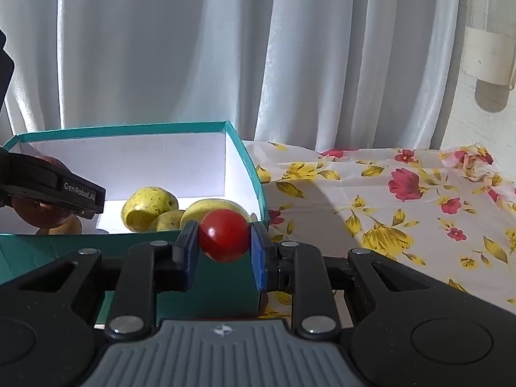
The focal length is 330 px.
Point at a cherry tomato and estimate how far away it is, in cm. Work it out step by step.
Location: (224, 231)
Edges: (224, 209), (224, 262)
Apparent span = 262 - 209 = 53 px
True span ≈ 2.2 cm
Depth = focal length · true span / apparent span = 330 · 2.2 / 53 = 13.7 cm
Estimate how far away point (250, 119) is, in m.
0.569
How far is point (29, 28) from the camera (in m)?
0.428
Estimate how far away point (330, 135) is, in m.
0.576
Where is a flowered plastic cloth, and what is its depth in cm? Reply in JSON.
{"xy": [445, 213], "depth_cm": 39.0}
